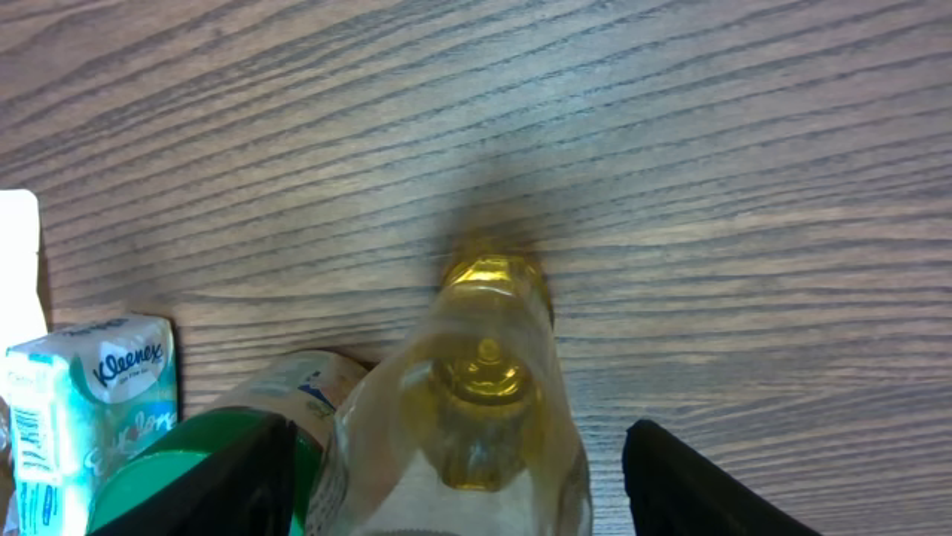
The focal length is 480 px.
### Sideways distance, fingertips to the green-lidded jar at pixel (299, 389)?
[1] left: 58 mm [2] right: 58 mm
1

### Is the teal packet at pixel (91, 389) on the left or right of the gripper as seen in the photo?
[1] right [2] left
2

